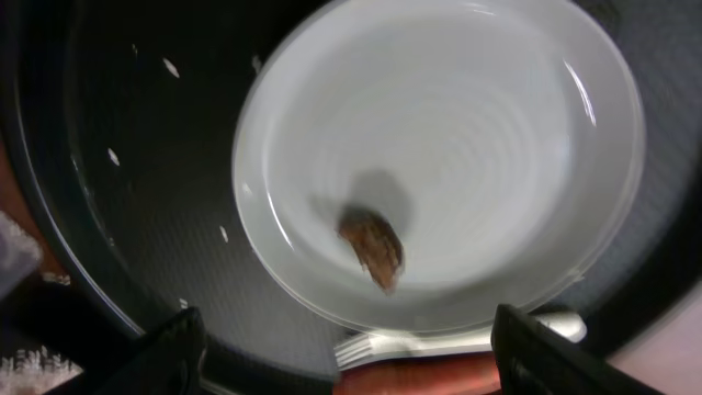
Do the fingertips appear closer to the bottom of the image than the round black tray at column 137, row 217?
yes

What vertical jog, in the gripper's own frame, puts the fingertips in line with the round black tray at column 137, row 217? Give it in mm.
down by 28 millimetres

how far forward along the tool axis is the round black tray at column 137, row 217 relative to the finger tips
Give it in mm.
107 millimetres

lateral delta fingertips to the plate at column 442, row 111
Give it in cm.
right by 4.4 centimetres

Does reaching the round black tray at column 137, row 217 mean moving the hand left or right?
left

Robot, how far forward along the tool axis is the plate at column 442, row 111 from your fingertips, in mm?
102 millimetres

